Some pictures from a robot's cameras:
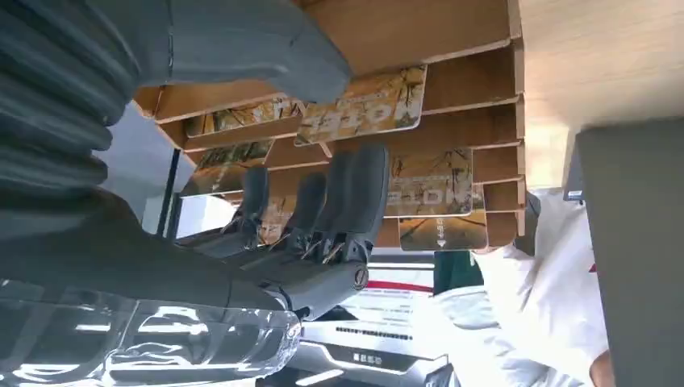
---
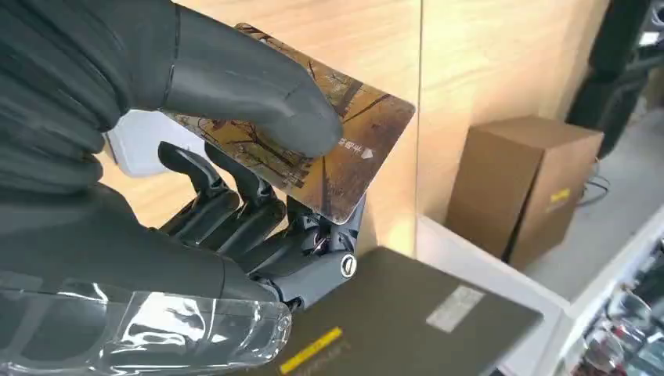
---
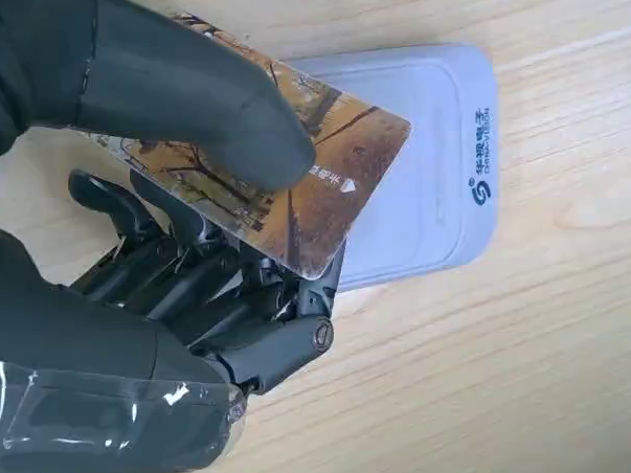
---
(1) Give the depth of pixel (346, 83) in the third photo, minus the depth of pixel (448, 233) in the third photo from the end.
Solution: -4.2 centimetres
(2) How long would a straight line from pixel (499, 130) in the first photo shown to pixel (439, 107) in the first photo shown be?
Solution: Approx. 3.5 centimetres
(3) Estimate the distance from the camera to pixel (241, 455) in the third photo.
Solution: Approx. 22.6 centimetres
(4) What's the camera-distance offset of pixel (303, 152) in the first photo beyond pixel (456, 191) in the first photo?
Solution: Approx. 4.7 centimetres
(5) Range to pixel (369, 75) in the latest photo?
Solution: Approx. 17.0 centimetres
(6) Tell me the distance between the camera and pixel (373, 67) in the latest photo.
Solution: Approx. 16.9 centimetres
